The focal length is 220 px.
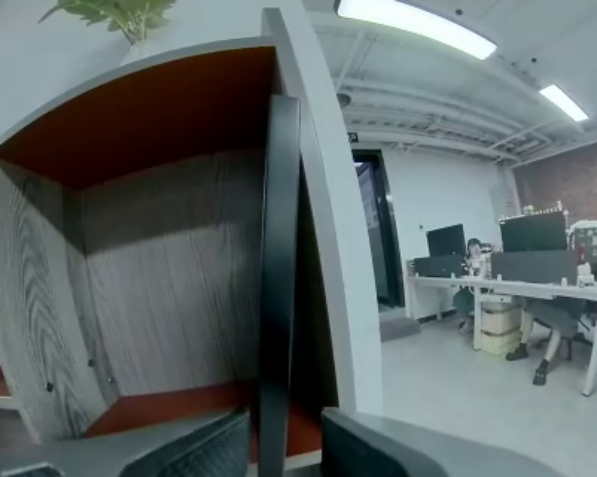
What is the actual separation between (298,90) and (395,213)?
3.325 meters

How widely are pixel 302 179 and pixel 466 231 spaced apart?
4.193 meters

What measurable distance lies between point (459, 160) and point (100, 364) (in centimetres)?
471.3

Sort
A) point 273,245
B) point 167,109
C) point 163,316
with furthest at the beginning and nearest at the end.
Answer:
point 163,316
point 167,109
point 273,245

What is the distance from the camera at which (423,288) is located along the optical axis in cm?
292.8

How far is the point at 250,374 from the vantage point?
8.53 inches

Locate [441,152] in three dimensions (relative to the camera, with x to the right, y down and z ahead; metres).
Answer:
(2.329, -1.491, 3.467)

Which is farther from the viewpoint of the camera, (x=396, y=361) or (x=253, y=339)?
(x=396, y=361)

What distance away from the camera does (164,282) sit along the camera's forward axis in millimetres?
215

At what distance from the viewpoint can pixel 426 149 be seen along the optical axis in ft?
11.176

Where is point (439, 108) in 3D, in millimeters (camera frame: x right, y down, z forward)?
(1669, -1620, 2430)

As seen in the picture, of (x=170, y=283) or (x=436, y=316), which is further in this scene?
(x=436, y=316)

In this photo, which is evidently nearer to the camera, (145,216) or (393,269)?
(145,216)

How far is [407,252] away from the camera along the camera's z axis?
10.105 feet

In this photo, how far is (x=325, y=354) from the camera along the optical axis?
128mm

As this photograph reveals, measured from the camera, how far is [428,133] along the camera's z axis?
312.9 centimetres

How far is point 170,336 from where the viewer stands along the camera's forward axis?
0.207 meters

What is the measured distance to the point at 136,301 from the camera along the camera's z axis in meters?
0.206

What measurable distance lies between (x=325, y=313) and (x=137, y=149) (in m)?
0.230

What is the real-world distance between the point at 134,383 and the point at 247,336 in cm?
15.8

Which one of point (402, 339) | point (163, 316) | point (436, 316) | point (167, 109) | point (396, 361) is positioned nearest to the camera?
point (167, 109)

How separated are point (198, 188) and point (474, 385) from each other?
2246 millimetres

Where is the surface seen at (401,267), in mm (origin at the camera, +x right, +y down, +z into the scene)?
(1431, 360, 3006)
